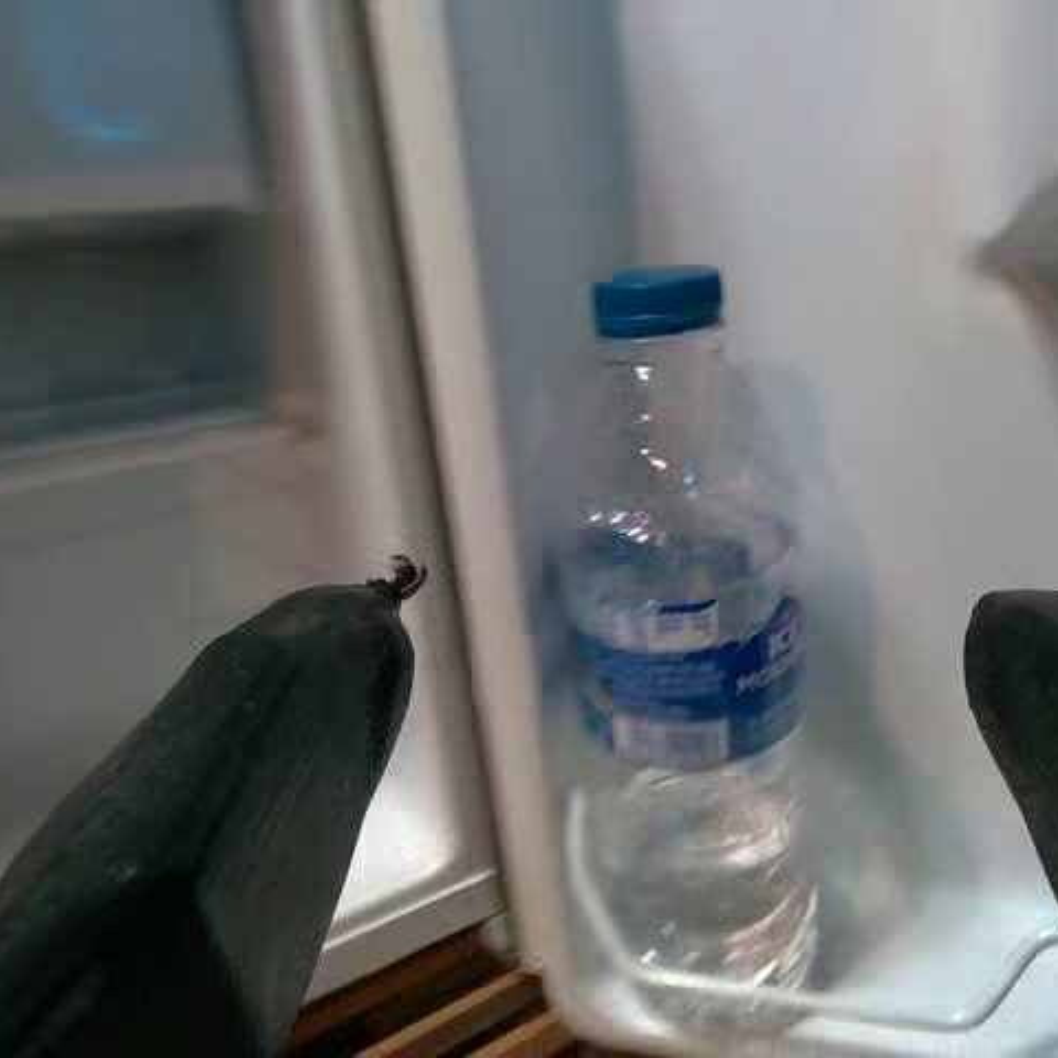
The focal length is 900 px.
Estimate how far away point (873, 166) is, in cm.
21.4
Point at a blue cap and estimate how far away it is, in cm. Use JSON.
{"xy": [644, 303], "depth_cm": 19.0}
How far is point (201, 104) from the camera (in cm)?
34.1
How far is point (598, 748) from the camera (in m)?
0.240
